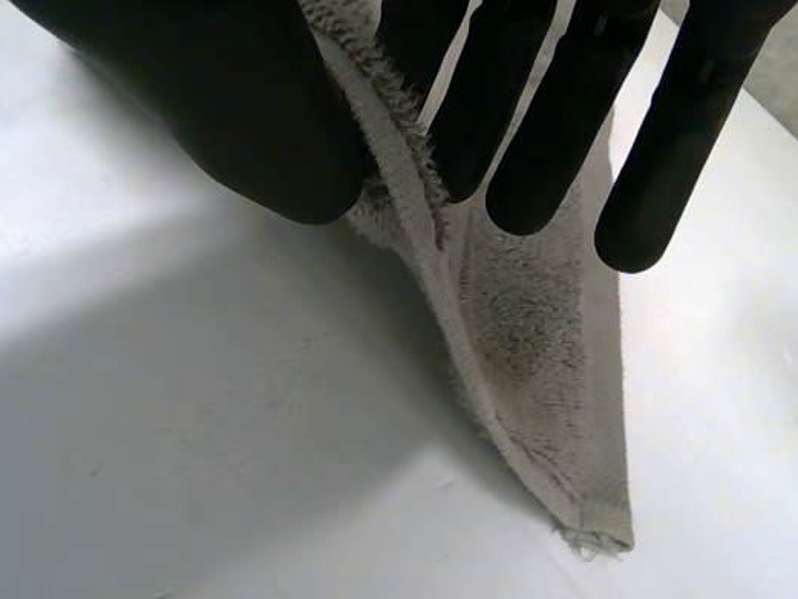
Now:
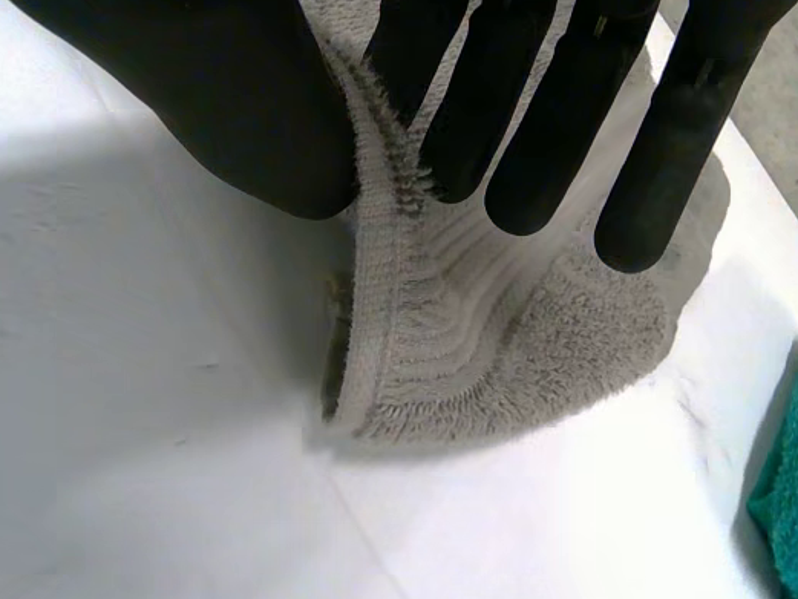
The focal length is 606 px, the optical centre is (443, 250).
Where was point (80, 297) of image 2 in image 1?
[334, 446]
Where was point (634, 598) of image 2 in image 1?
out of view
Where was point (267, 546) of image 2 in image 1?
out of view
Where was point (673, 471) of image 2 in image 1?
out of view
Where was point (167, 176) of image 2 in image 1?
[364, 319]
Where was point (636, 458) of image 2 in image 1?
out of view
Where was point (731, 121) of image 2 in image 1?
[787, 132]
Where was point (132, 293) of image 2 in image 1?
[369, 433]
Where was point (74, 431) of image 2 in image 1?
[364, 569]
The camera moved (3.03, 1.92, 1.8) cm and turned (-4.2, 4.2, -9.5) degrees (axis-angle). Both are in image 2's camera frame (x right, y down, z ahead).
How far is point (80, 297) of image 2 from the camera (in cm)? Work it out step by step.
Same point in image 1: (334, 446)
Lens distortion: small
Without the rotation = (334, 446) rotated by (4.2, -4.2, 9.5) degrees = (263, 377)
Parallax in x = 263 - 80 = 183 px
Pixels from centre = 263 - 443 = -180 px
Depth = (focal length * move right - pixels from centre * move ahead) / parallax = (606 * 3.03 - (-180) * 1.8) / 183 = (1836.18 - (-324)) / 183 = 2160.18 / 183 = 11.8 cm
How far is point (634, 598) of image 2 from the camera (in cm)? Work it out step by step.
Same point in image 1: out of view, so can't triangulate
Estimated depth ≈ 17.9 cm
